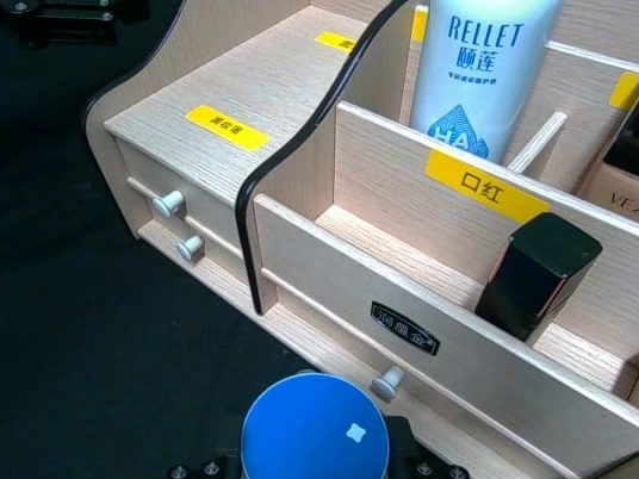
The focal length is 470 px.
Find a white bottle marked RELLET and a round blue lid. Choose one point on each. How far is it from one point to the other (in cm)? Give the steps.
White bottle marked RELLET: at (485, 66), depth ≈ 16.4 cm
Round blue lid: at (315, 448), depth ≈ 14.9 cm
Gap in the image plane ≈ 14.3 cm
Depth gap = 16.4 - 14.9 = 1.5 cm
Total distance = sqrt(gap in the image plane^2 + depth gap^2) = sqrt(14.3^2 + 1.5^2) = 14.4 cm
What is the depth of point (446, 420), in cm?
21.9
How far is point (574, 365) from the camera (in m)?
0.19
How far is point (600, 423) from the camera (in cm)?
14.1
